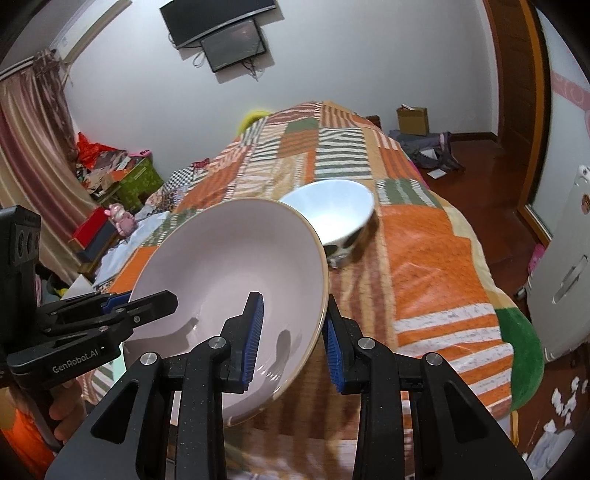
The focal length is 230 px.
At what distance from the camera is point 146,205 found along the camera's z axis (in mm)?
1162

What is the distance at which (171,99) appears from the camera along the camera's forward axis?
131.4cm

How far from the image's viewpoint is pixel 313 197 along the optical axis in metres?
0.340

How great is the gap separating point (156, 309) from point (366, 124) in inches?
28.59

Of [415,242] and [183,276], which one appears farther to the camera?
[415,242]

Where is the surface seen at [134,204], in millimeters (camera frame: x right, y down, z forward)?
(-1163, -309, 1425)

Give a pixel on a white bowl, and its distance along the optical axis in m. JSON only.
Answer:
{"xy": [332, 211], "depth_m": 0.332}

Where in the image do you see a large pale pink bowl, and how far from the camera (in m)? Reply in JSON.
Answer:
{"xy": [229, 266], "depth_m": 0.182}

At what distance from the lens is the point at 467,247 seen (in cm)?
18.7

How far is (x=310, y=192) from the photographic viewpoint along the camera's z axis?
0.341 meters

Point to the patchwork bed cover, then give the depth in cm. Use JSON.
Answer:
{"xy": [424, 277], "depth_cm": 18.7}

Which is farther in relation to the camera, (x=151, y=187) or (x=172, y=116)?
(x=151, y=187)

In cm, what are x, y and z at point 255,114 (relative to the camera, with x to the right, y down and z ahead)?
(-23.9, -94.4, 144.3)

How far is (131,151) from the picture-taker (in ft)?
5.195

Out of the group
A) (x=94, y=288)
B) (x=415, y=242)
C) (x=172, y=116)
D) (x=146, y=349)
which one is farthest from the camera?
(x=172, y=116)

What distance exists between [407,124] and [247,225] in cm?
152.3

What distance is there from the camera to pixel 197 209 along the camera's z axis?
52.0cm

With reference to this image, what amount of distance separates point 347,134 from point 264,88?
116.4 centimetres

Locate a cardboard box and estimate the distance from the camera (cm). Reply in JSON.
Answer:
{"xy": [413, 120], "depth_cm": 114.7}

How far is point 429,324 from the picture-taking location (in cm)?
15.7

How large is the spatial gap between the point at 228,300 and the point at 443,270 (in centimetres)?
19.8
